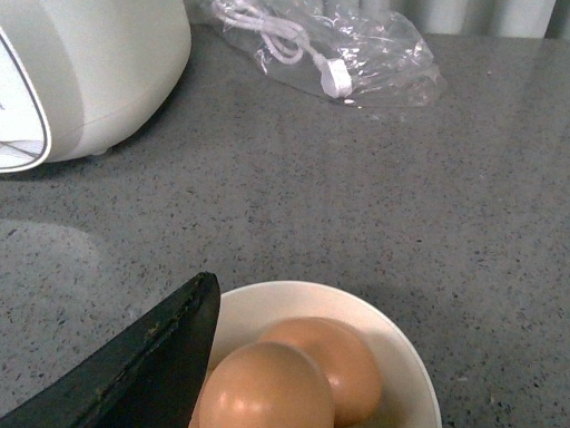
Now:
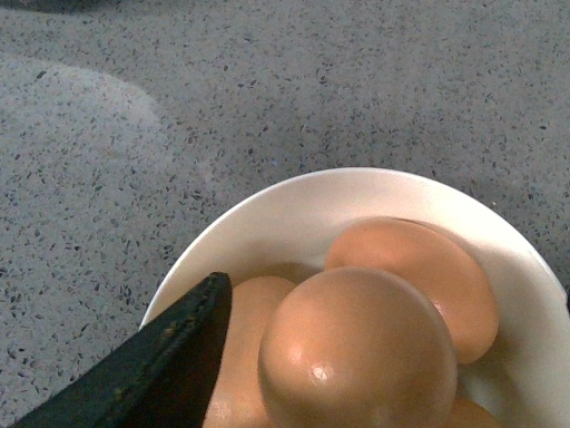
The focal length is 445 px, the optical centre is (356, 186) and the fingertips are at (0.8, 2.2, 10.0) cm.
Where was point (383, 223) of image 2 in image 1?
[296, 321]
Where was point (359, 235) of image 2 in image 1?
[277, 330]
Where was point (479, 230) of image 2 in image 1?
[365, 321]
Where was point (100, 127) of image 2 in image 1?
[65, 271]
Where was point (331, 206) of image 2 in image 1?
[257, 313]
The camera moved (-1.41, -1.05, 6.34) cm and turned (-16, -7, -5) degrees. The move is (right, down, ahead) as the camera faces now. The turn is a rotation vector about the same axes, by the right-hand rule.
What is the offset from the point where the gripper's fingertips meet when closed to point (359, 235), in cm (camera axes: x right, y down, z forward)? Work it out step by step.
In image 1: (277, 330)
Lens distortion: small
Without the rotation = (277, 330) rotated by (16, 7, 5) degrees = (329, 195)
Shift in y = 195 − 235 = -40 px
Pixels from centre = 195 − 186 = 9 px
Depth = (focal length × move down − pixels from centre × move ahead) / shift = (445 × (-1.05) − 9 × 6.34) / (-40) = (-467.25 − 57.06) / (-40) = -524.31 / (-40) = 13.1 cm
Right of the camera = (x − centre x) × depth / focal length = (359 − 356) × 13.1 / 445 = 0.1 cm
Down from the camera = (y − centre y) × depth / focal length = (235 − 186) × 13.1 / 445 = 1.4 cm
From the fingertips = (right, down, depth) − fingertips = (0.1, 1.4, 13.1) − (0.8, 2.2, 10.0) = (-0.7, -0.8, 3.1) cm
Between the fingers? no
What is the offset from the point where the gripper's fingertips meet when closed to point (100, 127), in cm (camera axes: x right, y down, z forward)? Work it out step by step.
In image 1: (65, 271)
Lens distortion: small
Without the rotation = (65, 271) rotated by (16, 7, 5) degrees = (138, 123)
Shift in x = 138 − 100 = 38 px
Pixels from centre = 138 − 356 = -218 px
Depth = (focal length × move right − pixels from centre × move ahead) / shift = (445 × (-1.41) − (-218) × 6.34) / 38 = (-627.45 − (-1382.12)) / 38 = 754.67 / 38 = 19.9 cm
Right of the camera = (x − centre x) × depth / focal length = (100 − 356) × 19.9 / 445 = -11.4 cm
Down from the camera = (y − centre y) × depth / focal length = (127 − 186) × 19.9 / 445 = -2.6 cm
From the fingertips = (right, down, depth) − fingertips = (-11.4, -2.6, 19.9) − (0.8, 2.2, 10.0) = (-12.2, -4.8, 9.9) cm
Between the fingers? no
